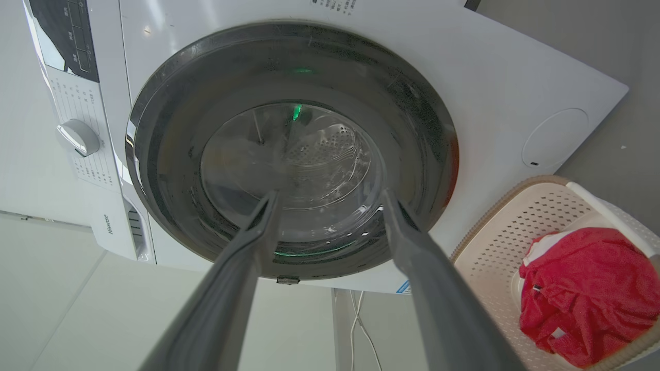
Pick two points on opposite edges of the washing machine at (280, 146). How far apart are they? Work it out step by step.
True size: about 83.1 cm
Endpoints: (66, 146), (577, 146)
Size in the image = 577 - 66 = 511 px
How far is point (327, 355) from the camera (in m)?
1.229
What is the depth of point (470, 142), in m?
0.409
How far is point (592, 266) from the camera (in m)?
0.347
